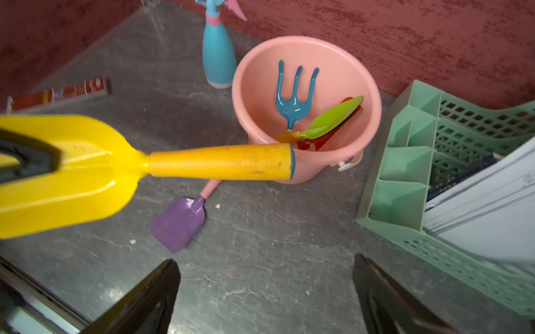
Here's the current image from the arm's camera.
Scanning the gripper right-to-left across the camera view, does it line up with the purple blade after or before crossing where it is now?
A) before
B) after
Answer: B
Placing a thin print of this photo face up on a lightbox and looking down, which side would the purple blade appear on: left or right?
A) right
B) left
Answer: B
